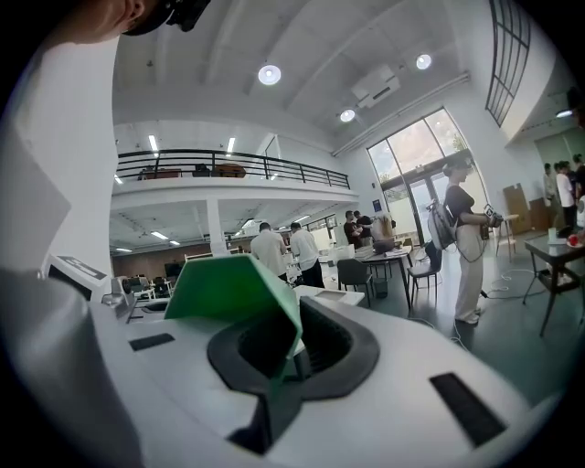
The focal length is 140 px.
Q: Is the distance from the camera to point (380, 216) smaller than the distance from the camera to point (323, 153)? Yes or no?
A: yes
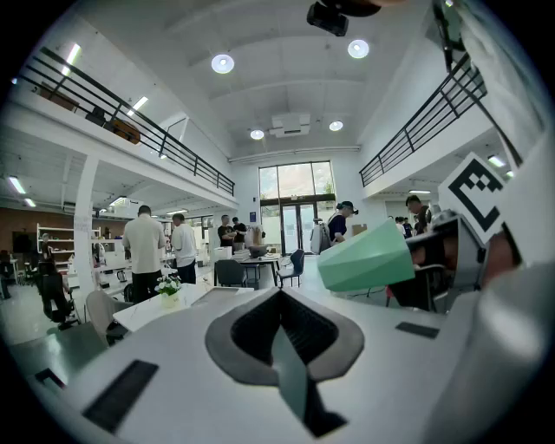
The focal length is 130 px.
Q: Is the distance from the camera to point (176, 184) smaller than the distance from the camera to point (206, 225)? Yes or no?
A: yes
